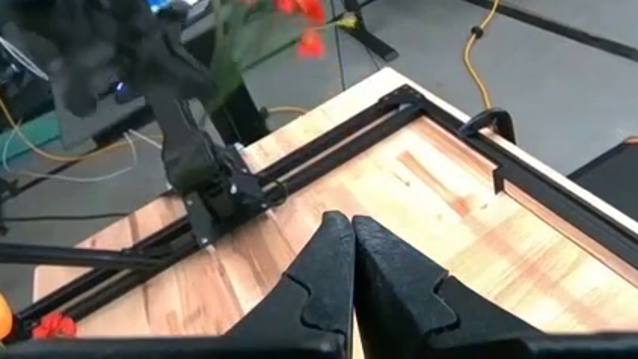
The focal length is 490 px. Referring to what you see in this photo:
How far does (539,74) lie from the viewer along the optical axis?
7.288 ft

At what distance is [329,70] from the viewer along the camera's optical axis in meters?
2.77

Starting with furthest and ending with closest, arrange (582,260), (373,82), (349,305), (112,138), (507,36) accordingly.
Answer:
(507,36) → (112,138) → (373,82) → (582,260) → (349,305)

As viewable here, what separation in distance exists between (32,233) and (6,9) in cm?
258.5

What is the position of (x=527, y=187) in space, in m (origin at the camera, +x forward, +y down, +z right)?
(0.625, 0.010, 0.265)

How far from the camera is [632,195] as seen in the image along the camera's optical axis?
5.312 ft

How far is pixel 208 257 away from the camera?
2.472 ft

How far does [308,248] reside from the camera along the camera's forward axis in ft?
0.28

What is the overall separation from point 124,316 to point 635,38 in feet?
7.93

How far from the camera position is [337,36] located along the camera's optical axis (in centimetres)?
307.4

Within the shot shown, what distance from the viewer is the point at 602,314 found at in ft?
1.20

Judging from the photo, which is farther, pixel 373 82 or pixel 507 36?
pixel 507 36

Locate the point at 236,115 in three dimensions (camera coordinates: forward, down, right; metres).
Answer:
(1.209, -0.161, -0.208)

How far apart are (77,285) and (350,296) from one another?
816 millimetres

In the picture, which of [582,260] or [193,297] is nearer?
[582,260]

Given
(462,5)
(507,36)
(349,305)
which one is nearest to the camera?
(349,305)

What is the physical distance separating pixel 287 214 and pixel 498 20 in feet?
7.71

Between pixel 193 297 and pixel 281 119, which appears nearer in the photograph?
pixel 193 297

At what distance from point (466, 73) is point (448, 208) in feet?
6.26

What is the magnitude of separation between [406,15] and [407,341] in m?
3.18

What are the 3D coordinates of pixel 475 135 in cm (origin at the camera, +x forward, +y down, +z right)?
(73.1, -6.7, 23.5)

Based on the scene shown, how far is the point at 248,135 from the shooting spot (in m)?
1.24

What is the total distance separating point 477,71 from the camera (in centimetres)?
239.0
